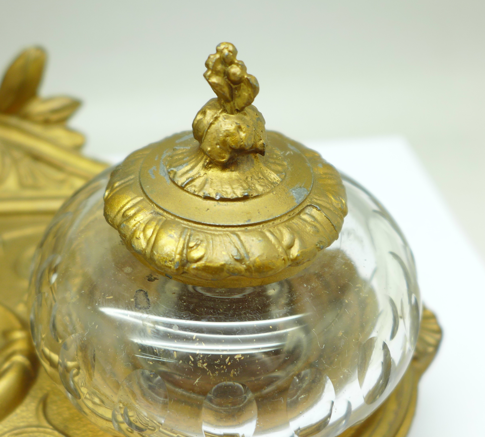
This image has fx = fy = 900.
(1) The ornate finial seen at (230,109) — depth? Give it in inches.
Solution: From the lens, the ornate finial seen at (230,109) is about 6.7in away.
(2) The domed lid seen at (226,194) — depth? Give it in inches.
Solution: From the lens, the domed lid seen at (226,194) is about 6.7in away.
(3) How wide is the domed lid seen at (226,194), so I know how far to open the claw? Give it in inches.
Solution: The real-world width of the domed lid seen at (226,194) is close to 1.8in.
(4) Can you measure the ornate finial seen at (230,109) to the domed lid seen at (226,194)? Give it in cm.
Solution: The direct distance between the ornate finial seen at (230,109) and the domed lid seen at (226,194) works out to 1.6cm.
